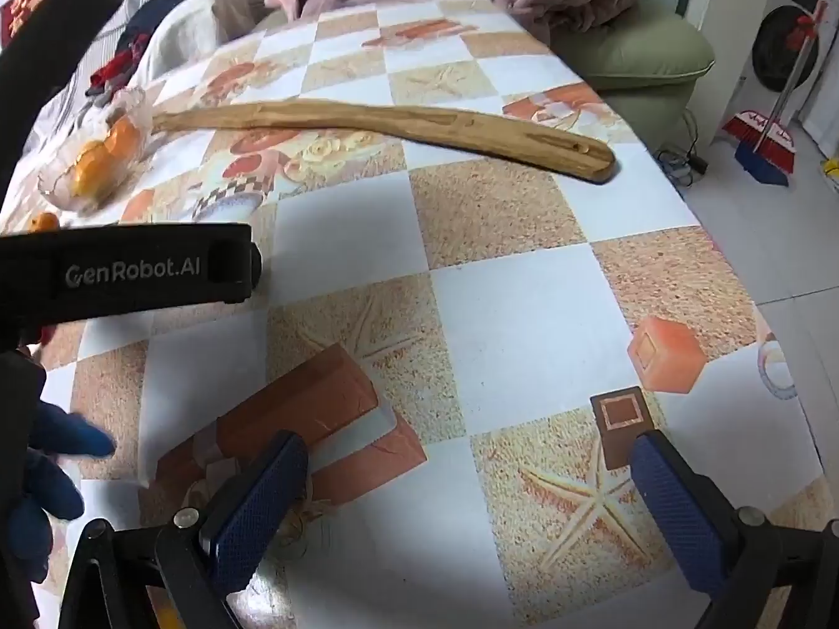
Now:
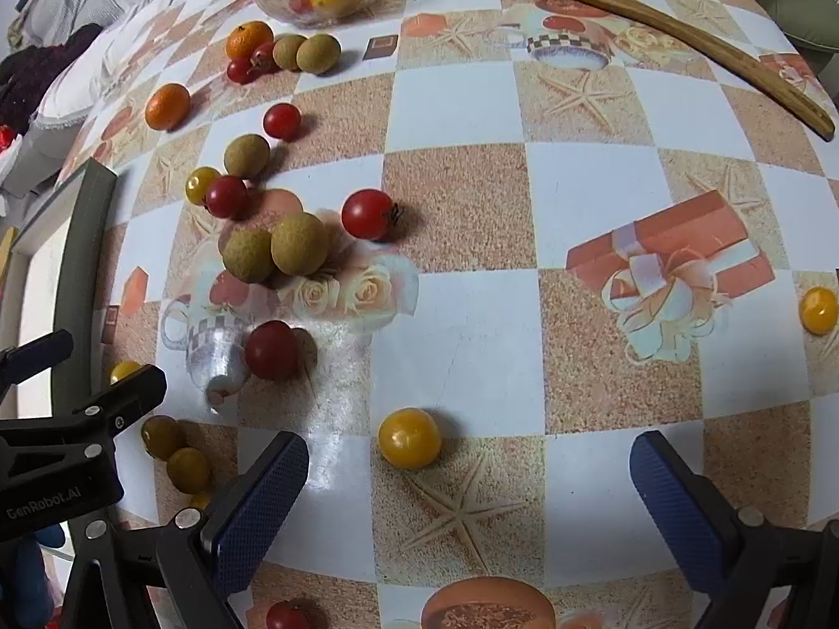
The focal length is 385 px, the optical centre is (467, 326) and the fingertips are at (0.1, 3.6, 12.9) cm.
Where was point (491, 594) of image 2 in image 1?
out of view
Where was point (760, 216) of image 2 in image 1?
[412, 361]
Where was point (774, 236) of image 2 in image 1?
[436, 387]
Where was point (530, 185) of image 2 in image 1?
[142, 388]
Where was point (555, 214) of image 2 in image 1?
[156, 419]
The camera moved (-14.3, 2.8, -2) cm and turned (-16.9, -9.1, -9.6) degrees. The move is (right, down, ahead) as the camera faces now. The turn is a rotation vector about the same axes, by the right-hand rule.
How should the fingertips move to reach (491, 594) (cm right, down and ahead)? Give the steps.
Same point in image 1: out of view, so can't triangulate
Depth ≈ 12.3 cm
Right of the camera ≈ 0.9 cm
Down from the camera ≈ 10.5 cm
From the fingertips = (right, down, depth) - fingertips = (0.9, 10.5, 12.3) - (0.1, 3.6, 12.9) = (0.8, 6.9, -0.6) cm
Would closing now pinch that exact spot? no
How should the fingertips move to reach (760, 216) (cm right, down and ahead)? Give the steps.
Same point in image 1: (412, 361)
Lens distortion: too large to triangulate
Depth ≈ 14.5 cm
Right of the camera ≈ 14.6 cm
Down from the camera ≈ -5.5 cm
From the fingertips = (right, down, depth) - fingertips = (14.6, -5.5, 14.5) - (0.1, 3.6, 12.9) = (14.5, -9.1, 1.6) cm
Would closing now pinch that exact spot? no
